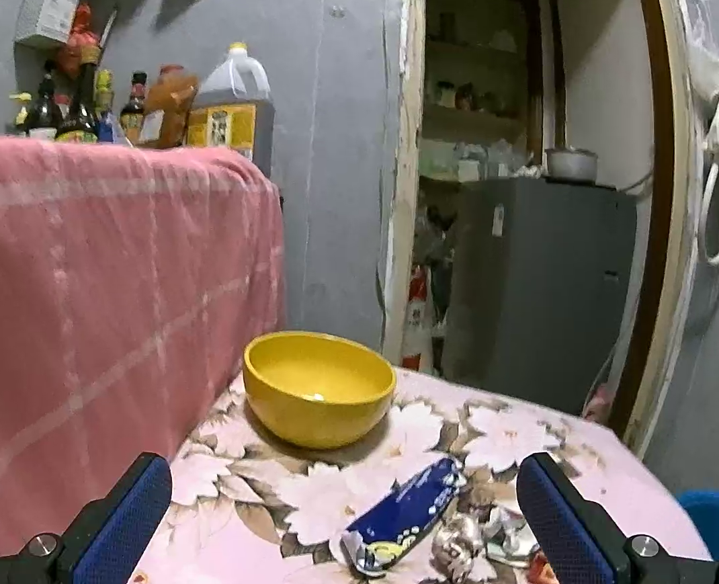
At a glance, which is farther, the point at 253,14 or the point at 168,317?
the point at 253,14

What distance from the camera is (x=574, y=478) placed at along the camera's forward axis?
30.9 cm

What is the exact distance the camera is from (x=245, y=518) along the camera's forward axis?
22.6 centimetres

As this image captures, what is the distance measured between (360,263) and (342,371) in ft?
1.250

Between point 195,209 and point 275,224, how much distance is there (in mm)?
267

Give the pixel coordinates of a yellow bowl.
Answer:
(319,397)

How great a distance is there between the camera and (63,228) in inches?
6.01

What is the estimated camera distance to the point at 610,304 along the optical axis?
116.7 cm

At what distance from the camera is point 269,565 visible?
0.640 ft

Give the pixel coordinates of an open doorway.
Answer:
(526, 169)

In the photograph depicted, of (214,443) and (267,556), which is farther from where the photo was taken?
(214,443)

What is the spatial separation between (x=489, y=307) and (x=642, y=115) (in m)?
0.889

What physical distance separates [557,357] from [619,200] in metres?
0.552

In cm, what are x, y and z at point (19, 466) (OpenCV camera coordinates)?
(-14.5, 6.9, 11.9)

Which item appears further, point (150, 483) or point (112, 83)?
point (112, 83)

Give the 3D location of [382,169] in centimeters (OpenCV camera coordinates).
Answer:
(4.4, -22.6, 73.8)

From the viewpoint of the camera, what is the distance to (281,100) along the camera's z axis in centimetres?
70.4

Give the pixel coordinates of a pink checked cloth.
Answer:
[2, 303]

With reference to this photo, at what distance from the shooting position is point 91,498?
0.175 m

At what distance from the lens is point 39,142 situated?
5.29 inches

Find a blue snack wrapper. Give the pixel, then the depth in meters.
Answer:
[403,511], 0.260 meters
